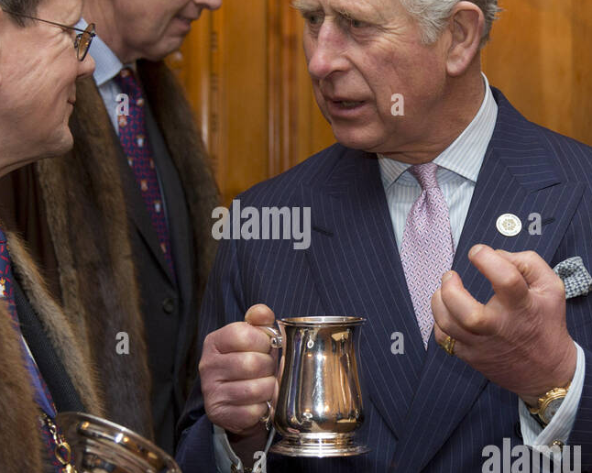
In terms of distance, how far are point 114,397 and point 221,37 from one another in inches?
76.9

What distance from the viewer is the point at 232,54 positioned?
4314 mm

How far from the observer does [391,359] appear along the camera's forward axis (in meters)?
1.83

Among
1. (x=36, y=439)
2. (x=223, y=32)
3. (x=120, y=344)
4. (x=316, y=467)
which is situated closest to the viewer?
(x=36, y=439)

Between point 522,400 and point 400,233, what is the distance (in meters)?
0.39

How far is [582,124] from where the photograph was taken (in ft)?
14.4

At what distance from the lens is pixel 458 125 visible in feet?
6.46

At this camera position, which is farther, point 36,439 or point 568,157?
point 568,157

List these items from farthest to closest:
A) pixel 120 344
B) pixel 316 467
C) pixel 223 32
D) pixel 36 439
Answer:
pixel 223 32
pixel 120 344
pixel 316 467
pixel 36 439

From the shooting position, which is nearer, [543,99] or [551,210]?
[551,210]

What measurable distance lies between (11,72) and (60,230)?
100cm

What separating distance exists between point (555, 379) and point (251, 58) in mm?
2880

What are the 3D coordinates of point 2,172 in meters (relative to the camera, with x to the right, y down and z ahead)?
(-0.43, -0.09, 1.78)

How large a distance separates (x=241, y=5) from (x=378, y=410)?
2.71 meters

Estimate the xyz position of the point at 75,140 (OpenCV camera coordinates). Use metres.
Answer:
(-0.50, -0.22, 2.80)

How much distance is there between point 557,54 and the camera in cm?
437

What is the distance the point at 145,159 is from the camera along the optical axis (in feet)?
10.1

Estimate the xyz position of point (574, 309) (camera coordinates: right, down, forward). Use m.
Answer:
(0.40, 0.11, 1.79)

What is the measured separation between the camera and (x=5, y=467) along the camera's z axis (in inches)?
58.3

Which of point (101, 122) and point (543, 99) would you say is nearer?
point (101, 122)

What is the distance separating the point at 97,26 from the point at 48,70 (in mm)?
1329

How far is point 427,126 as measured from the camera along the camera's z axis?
1925mm

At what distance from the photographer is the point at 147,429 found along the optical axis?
267 centimetres
